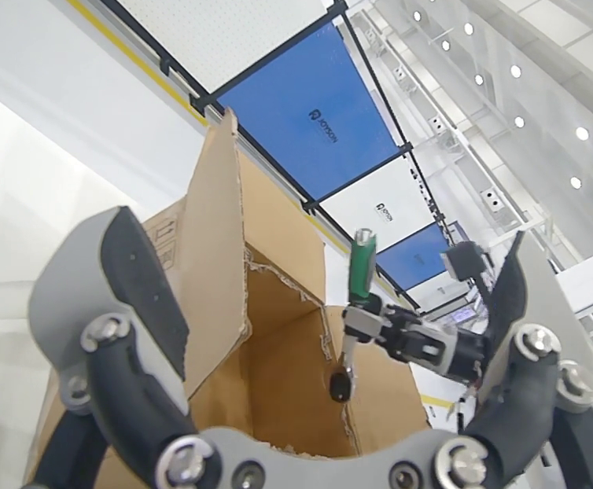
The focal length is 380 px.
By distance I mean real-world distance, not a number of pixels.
d(pixel (531, 31), pixel (300, 94)):
7.5 metres.
lens-to-pixel (531, 31) distance:
7.1 metres.
more distant of pixel (462, 156) / pixel (300, 94):
Pixel (462, 156).
